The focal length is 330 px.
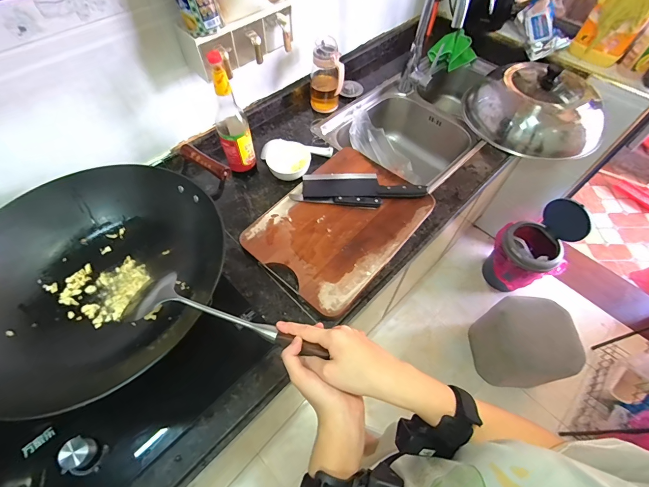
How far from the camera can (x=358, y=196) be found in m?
0.764

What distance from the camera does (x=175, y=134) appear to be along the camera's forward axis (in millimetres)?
790

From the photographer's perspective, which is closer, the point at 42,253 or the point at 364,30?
the point at 42,253

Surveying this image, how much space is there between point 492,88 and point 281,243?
813 mm

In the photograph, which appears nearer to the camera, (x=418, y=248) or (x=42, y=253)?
(x=42, y=253)

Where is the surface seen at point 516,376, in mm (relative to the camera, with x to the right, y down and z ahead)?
(684, 473, 1165)

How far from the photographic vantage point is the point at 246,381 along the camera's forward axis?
57.7 centimetres

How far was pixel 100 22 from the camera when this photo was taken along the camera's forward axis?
558mm

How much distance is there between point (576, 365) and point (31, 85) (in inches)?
63.47

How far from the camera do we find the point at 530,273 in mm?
1361

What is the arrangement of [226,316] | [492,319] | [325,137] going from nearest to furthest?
[226,316] → [325,137] → [492,319]

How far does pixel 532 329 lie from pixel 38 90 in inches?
58.51

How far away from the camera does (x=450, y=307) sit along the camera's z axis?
150.8 cm

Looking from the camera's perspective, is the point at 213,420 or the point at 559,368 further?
the point at 559,368

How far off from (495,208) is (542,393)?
0.836m

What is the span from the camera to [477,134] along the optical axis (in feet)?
3.199

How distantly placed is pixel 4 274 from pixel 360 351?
0.582 meters

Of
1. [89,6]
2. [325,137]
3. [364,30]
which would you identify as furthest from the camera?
[364,30]

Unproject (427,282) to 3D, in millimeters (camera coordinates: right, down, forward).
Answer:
(477, 180, 1506)

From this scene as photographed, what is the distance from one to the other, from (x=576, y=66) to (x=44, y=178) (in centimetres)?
163.1

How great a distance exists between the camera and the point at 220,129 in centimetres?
74.3

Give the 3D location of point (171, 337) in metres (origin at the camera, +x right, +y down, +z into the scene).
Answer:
(-0.234, 0.143, 0.504)

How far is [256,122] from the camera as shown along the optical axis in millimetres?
917
